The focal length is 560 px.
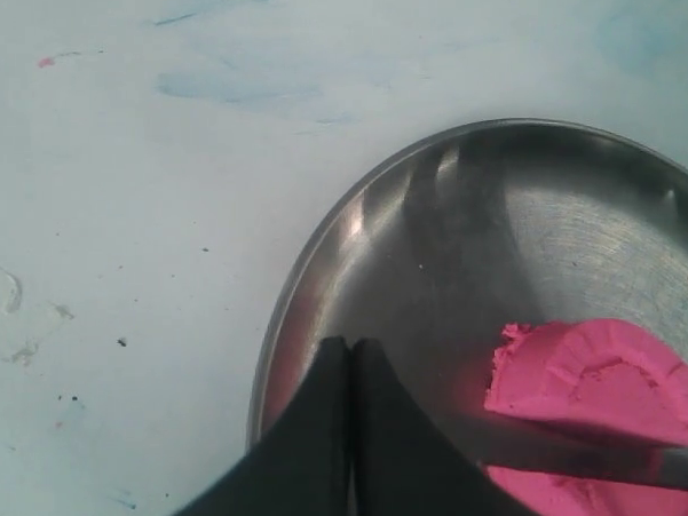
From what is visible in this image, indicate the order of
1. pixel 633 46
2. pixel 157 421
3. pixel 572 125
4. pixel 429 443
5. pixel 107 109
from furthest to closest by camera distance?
pixel 633 46
pixel 572 125
pixel 107 109
pixel 157 421
pixel 429 443

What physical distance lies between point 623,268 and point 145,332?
0.19 metres

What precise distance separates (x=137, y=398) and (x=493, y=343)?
4.84 inches

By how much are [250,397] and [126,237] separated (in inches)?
2.60

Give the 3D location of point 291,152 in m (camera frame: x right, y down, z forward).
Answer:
(-0.020, -0.040, 0.214)

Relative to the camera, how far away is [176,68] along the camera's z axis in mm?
213

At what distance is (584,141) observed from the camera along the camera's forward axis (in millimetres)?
243

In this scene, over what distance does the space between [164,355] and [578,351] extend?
131 mm

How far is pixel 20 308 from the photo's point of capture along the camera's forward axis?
0.17 metres

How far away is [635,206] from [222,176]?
179mm

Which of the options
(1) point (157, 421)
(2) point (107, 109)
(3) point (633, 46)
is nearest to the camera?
(1) point (157, 421)

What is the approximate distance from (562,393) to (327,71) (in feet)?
0.50

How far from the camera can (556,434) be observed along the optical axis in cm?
20.0

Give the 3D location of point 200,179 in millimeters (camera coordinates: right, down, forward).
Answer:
(-51, -28, 200)

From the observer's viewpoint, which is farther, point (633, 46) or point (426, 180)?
point (633, 46)

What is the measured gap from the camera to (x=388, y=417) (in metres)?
0.09

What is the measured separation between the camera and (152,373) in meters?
0.17

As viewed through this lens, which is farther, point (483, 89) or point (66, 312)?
point (483, 89)

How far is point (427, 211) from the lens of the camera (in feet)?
0.71

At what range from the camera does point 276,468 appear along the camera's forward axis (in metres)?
0.07

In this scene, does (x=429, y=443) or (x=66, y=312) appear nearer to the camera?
(x=429, y=443)

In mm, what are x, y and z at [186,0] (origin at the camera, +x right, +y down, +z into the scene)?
(-64, -104, 224)

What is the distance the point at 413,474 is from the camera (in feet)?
0.23
